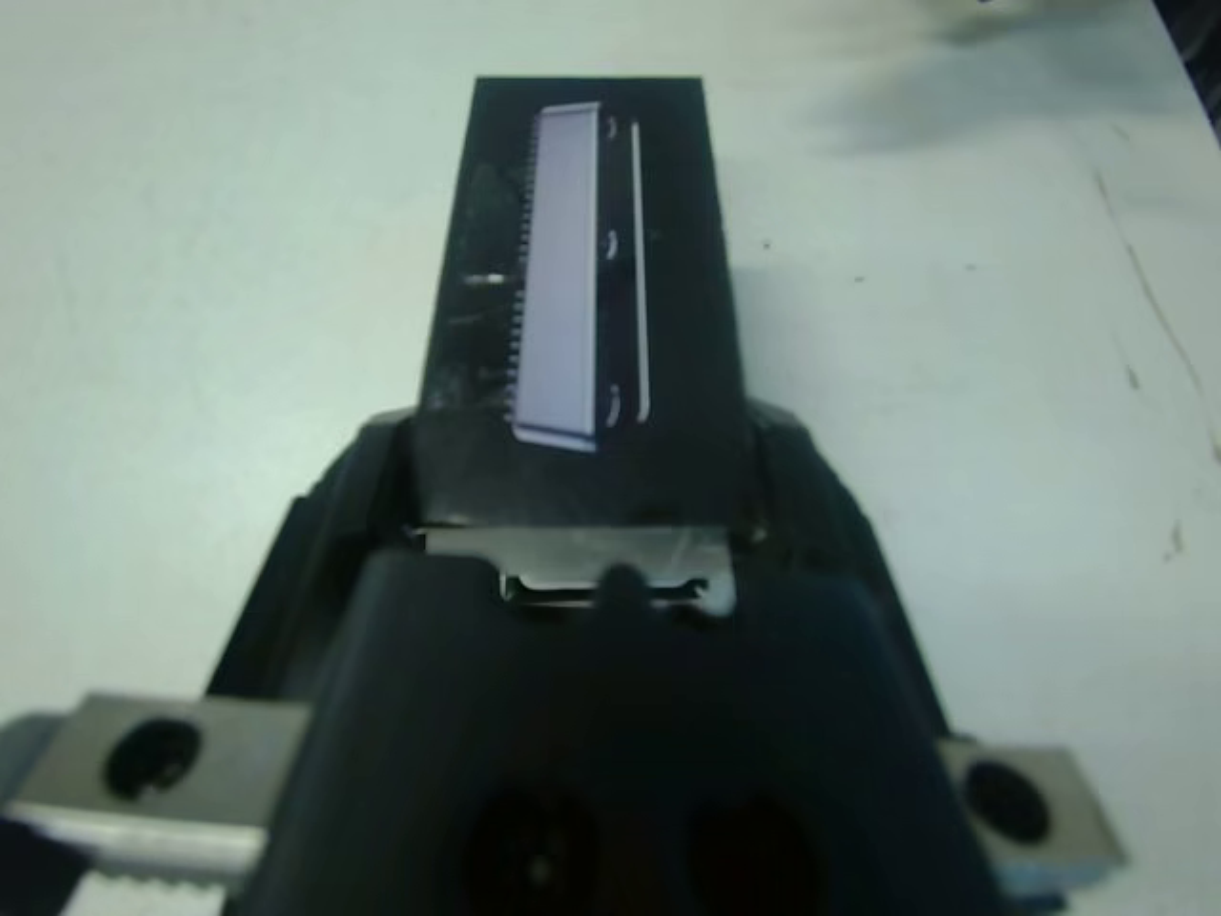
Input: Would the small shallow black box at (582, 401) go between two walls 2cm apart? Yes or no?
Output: no
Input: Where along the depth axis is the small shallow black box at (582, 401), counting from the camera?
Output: 9.3cm
